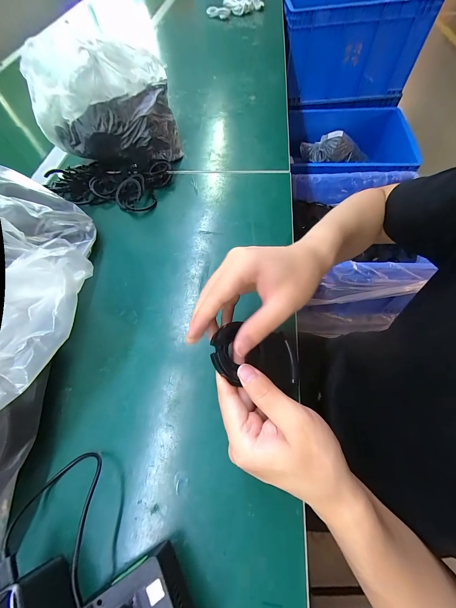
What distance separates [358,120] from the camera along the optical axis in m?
1.07

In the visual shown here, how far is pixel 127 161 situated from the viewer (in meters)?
0.44

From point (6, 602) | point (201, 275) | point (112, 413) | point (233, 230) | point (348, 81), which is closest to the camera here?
point (6, 602)

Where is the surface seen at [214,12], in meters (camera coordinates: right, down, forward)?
(-0.043, -0.898, 0.748)

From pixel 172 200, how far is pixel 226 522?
42.0cm

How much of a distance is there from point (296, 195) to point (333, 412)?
2.454 ft

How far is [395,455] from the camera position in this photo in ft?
0.91

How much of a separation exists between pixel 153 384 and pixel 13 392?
4.58 inches

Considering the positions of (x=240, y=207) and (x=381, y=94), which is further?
(x=381, y=94)

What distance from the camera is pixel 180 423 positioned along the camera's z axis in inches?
9.65

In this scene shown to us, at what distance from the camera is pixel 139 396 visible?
261 millimetres

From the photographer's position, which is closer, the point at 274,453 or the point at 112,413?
the point at 274,453

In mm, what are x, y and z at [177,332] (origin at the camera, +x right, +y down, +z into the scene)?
(-61, 34, 293)

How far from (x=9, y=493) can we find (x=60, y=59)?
1.497 ft

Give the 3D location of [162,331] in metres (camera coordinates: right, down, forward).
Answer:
(-0.079, 0.034, 0.295)

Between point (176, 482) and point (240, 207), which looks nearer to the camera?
point (176, 482)

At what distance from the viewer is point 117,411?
25.4 cm

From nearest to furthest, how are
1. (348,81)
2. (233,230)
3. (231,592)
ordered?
(231,592) < (233,230) < (348,81)

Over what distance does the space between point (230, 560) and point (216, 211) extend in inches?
15.88

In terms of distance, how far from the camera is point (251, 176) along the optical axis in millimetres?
425

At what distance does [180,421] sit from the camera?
0.25m

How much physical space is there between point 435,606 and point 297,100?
1368 mm

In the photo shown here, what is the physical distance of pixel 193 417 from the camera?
0.25 metres
